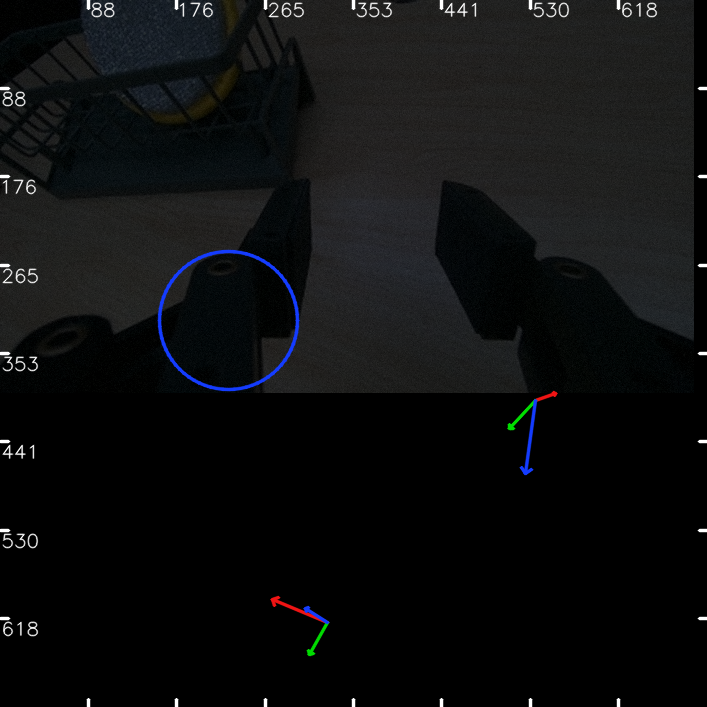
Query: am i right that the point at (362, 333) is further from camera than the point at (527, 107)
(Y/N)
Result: N
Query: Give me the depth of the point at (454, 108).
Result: 258 millimeters
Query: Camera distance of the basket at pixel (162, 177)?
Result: 272 millimeters
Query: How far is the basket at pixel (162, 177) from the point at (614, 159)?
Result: 302 millimeters
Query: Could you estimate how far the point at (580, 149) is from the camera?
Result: 212 millimeters
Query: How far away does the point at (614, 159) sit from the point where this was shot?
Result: 202 millimeters
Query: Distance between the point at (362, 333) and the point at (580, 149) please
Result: 167 millimeters
